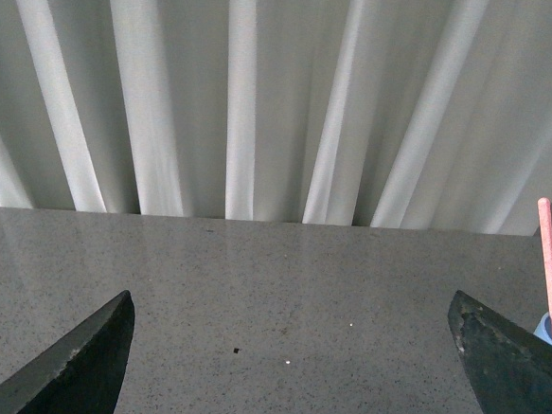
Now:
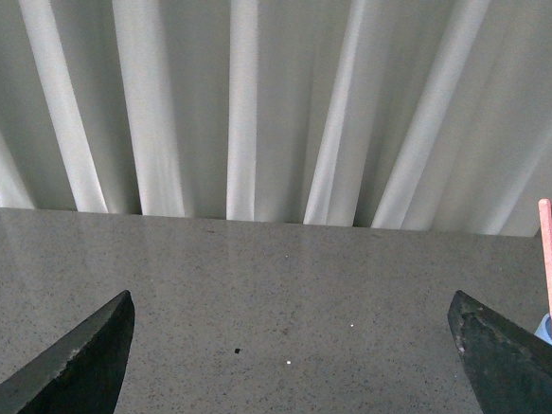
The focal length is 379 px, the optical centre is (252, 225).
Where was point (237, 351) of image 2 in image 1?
[236, 350]
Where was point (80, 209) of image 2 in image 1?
[78, 209]
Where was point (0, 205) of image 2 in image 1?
out of view
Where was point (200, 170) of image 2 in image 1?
[198, 169]
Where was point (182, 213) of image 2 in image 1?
[180, 213]
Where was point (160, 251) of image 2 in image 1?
[159, 251]
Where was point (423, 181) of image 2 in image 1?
[422, 180]
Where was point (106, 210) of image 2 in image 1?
[105, 210]
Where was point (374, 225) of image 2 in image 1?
[373, 225]
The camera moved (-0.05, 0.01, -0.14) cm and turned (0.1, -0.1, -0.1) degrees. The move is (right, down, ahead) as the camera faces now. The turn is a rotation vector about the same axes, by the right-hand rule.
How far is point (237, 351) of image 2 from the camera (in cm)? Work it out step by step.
Match in image 1: (236, 350)
Lens distortion: small
With the camera's turn undone = (236, 350) rotated by (-0.1, 0.1, 0.1) degrees = (236, 351)
Parallax in x = 236 − 237 = -1 px, too small to triangulate
Estimated depth ≈ 43.1 cm
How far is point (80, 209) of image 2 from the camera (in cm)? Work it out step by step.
Match in image 1: (78, 209)
Lens distortion: small
With the camera's turn undone = (78, 209) rotated by (-0.1, 0.1, 0.1) degrees = (79, 209)
Parallax in x = 79 − 80 = -1 px, too small to triangulate
Estimated depth ≈ 69.0 cm
